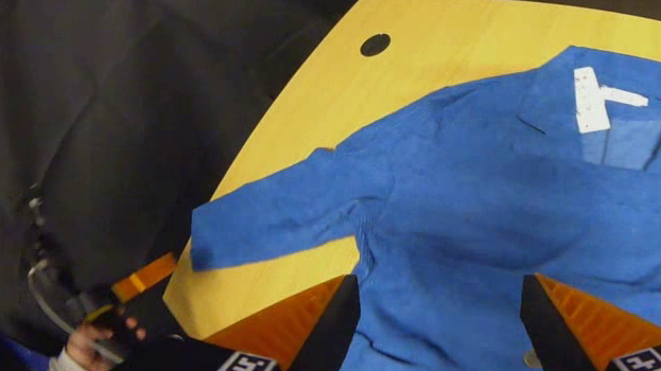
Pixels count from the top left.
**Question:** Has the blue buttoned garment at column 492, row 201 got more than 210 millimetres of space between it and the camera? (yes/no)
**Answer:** Yes

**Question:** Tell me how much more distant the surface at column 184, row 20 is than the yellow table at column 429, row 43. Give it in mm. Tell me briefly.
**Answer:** 225 millimetres.

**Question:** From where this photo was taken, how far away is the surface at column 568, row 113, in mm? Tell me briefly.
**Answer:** Looks like 277 millimetres.

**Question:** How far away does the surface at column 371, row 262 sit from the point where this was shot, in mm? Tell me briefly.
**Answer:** About 346 millimetres from the camera.

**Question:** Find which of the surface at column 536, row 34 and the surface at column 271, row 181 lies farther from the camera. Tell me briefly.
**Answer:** The surface at column 271, row 181 sits farther back.

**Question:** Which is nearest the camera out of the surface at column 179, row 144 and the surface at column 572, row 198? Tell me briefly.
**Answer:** The surface at column 572, row 198 is closer.

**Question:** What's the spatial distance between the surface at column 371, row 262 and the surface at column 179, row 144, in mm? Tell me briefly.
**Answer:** It's about 659 millimetres.

